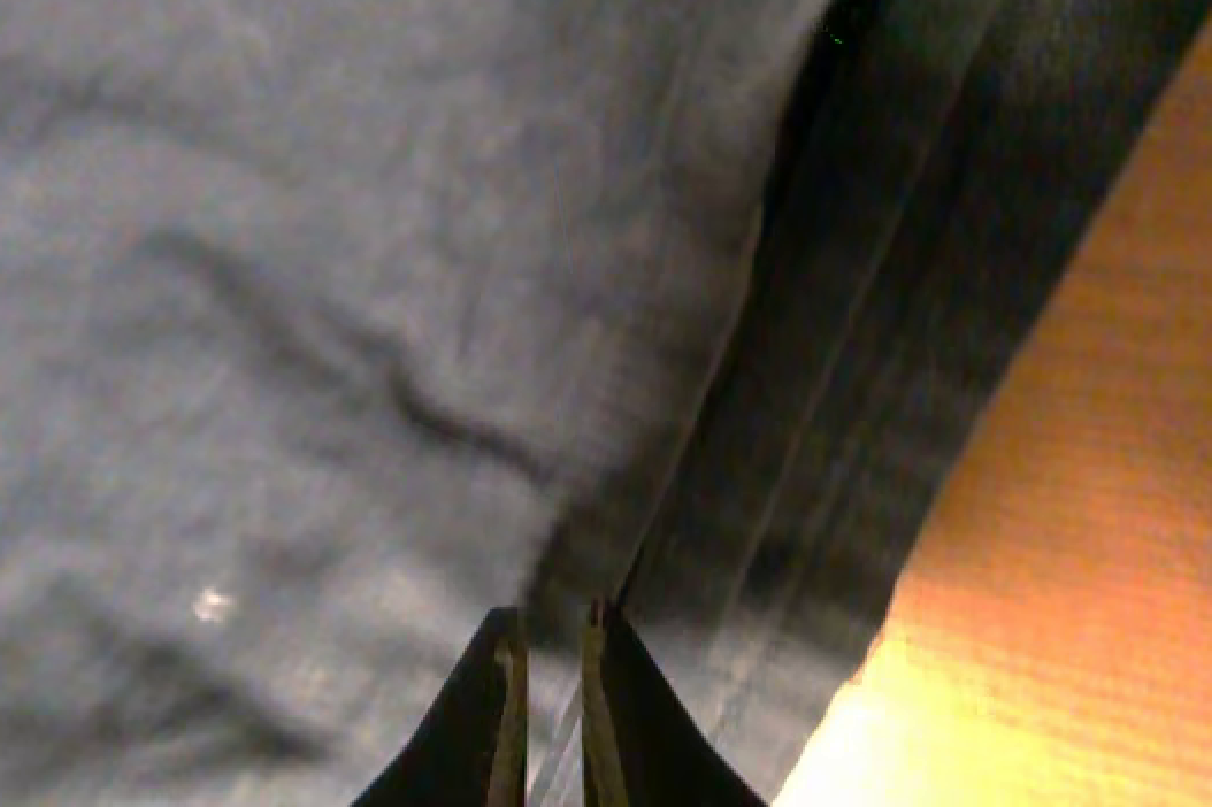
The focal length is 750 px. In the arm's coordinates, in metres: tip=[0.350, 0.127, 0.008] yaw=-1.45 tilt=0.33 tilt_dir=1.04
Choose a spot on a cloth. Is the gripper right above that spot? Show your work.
Cloth: pixel (286, 267)
Going straight down, the gripper lands at: (575, 602)
Offset right in the picture: about -0.045 m
Offset up in the picture: about 0.048 m
Picture right, in the arm's axes = (cos(yaw), sin(yaw)) = (cos(-1.45), sin(-1.45)) = (0.121, -0.993)
Picture up, in the arm's axes = (-sin(yaw), cos(yaw)) = (0.993, 0.121)
Move = offset right * picture right + offset up * picture up = -0.045 * (0.121, -0.993) + 0.048 * (0.993, 0.121) = (0.042, 0.050) m
Goal = tip + move = (0.350, 0.127) + (0.042, 0.050) = (0.392, 0.177) m
Length of the move = sqrt(0.042^2 + 0.050^2) = 0.065 m
Lined up (within 0.02 m)? 0.065 >= 0.02, so no
